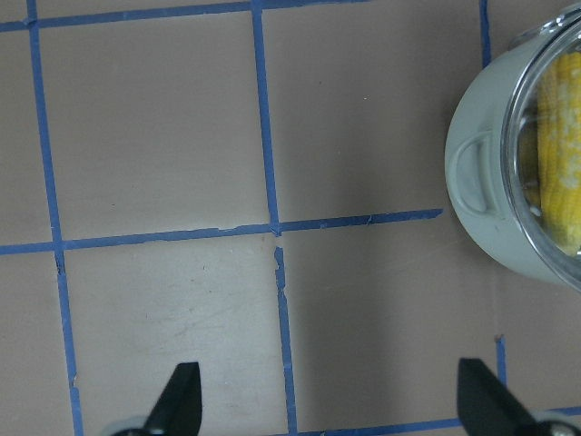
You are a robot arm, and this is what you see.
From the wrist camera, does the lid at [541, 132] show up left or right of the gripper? right
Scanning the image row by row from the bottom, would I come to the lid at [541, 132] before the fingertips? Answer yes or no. no
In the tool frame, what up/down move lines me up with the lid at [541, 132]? up: 11.4 centimetres
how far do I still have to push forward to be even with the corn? approximately 22.3 centimetres
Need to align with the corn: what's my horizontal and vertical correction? right: 22.2 centimetres / up: 15.2 centimetres
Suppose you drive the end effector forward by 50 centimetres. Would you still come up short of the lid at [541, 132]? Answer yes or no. no
